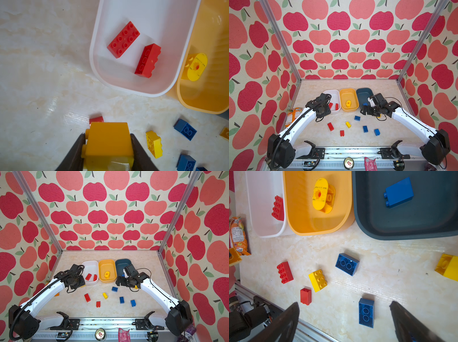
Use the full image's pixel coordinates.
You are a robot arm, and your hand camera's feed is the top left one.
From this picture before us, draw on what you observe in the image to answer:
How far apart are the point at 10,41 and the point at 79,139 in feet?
0.699

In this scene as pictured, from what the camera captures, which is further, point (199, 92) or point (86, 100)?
point (199, 92)

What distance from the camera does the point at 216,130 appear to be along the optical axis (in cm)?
34.1

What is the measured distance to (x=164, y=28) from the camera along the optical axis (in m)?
0.227

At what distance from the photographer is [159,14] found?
0.736ft

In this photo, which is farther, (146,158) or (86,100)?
(86,100)

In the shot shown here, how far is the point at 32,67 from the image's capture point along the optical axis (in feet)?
0.568

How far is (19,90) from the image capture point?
17.3 centimetres

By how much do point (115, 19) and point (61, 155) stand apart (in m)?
0.309

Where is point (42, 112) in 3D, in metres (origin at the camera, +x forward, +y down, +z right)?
(0.190, 0.054, -0.151)

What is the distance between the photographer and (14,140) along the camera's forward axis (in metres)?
0.182

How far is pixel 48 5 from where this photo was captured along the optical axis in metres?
0.166

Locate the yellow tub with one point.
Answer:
(209, 96)

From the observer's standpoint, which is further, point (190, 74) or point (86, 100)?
point (190, 74)

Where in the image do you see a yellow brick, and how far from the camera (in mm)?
(108, 142), 78 mm

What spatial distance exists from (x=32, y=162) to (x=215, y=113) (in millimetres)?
408

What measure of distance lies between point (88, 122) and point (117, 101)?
82 mm

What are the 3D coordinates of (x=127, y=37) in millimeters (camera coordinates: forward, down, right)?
(196, -91, 25)

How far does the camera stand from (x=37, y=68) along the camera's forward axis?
0.176 m
